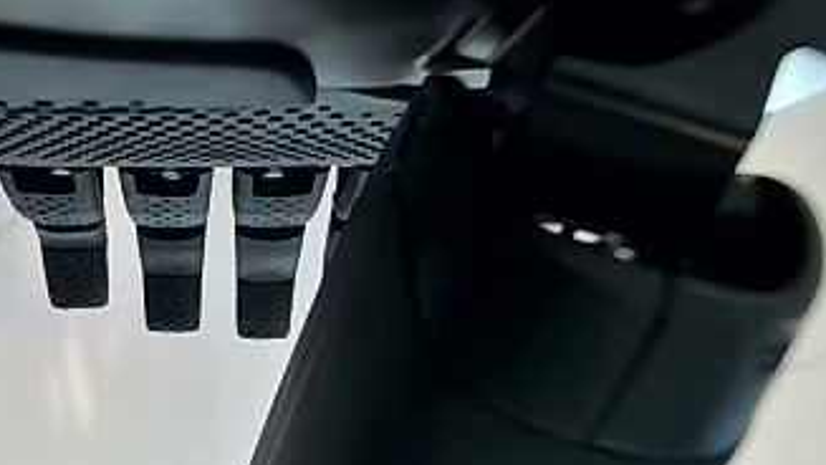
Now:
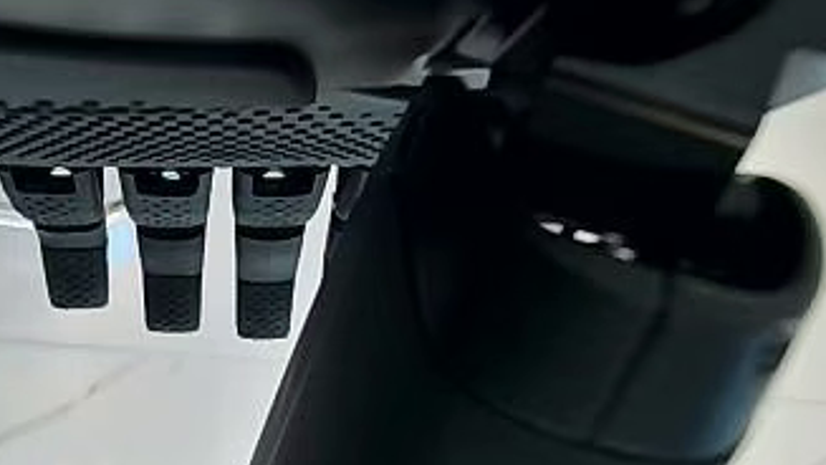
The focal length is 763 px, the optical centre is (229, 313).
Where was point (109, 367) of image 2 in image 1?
hidden
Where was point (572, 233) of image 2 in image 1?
on the gripper
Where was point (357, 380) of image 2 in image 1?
on the gripper
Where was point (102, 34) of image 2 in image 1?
on the gripper
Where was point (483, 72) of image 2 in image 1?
on the gripper
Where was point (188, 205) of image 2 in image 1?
on the gripper
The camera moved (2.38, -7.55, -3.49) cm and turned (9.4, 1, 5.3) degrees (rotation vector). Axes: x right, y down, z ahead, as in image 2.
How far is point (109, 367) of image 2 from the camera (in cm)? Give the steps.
Match in image 1: hidden, so can't triangulate
Depth by eye ≈ 85.5 cm
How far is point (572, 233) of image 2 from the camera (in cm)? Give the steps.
Match in image 1: it moves with the camera, so can't triangulate
Depth by eye ≈ 5.7 cm
